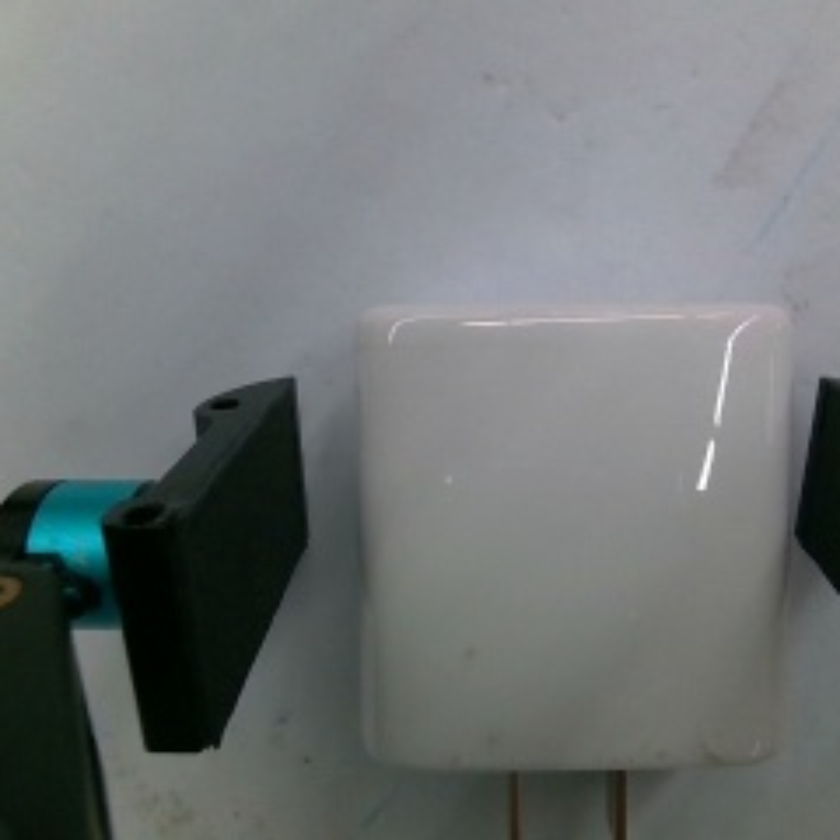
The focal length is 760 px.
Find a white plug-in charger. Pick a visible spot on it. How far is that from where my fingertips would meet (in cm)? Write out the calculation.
Where the fingertips would meet: at (554, 433), depth ≈ 11.2 cm
White plug-in charger: at (575, 428), depth ≈ 7.9 cm
Ahead = object depth - fingertip depth = 7.9 - 11.2 = -3.3 cm
Right of the fingertips ≈ -0.1 cm
Down from the fingertips ≈ -0.1 cm
Distance = sqrt(ahead^2 + right^2 + down^2) = sqrt((-3.3)^2 + (-0.1)^2 + (-0.1)^2) = 3.3 cm
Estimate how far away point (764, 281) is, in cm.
10.2
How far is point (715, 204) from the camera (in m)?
0.102
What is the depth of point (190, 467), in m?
0.072
